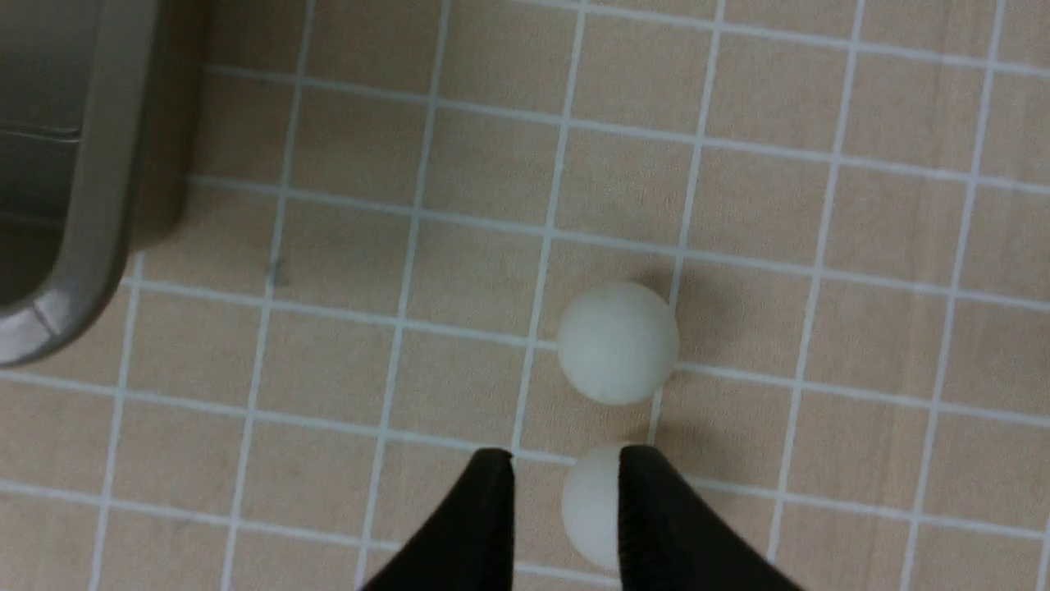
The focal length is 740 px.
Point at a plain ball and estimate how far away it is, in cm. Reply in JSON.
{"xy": [618, 329], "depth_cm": 23.3}
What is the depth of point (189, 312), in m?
0.266
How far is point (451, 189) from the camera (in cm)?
26.4
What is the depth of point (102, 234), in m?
0.176
